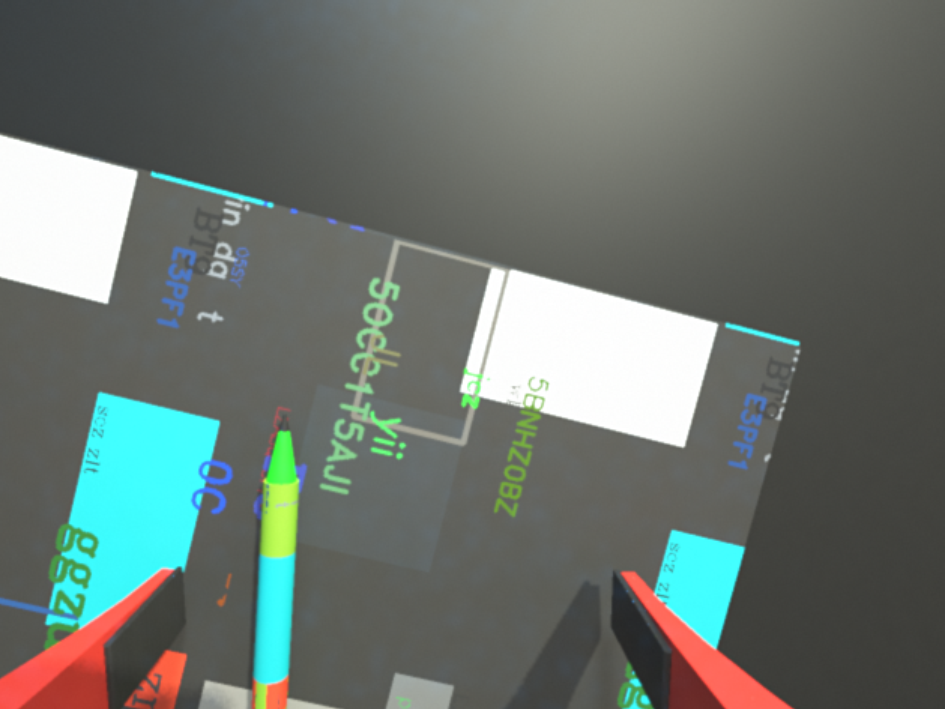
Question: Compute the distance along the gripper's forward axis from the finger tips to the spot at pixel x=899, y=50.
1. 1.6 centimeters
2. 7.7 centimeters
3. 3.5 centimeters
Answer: 3

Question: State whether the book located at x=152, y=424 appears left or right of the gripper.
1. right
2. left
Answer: 2

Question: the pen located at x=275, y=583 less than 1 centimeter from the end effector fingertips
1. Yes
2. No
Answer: 2

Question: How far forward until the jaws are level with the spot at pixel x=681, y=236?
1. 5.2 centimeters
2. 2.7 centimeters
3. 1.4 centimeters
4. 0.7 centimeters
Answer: 2

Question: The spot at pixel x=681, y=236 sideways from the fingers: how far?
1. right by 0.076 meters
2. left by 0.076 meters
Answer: 1

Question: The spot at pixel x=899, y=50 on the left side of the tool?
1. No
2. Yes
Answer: 1

